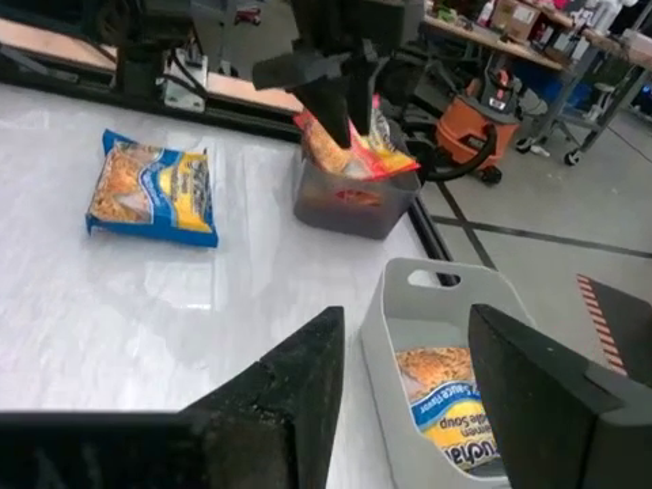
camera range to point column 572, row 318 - 197 cm
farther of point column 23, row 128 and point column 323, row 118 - point column 23, row 128
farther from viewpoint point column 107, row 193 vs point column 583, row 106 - point column 583, row 106
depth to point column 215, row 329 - 38 cm
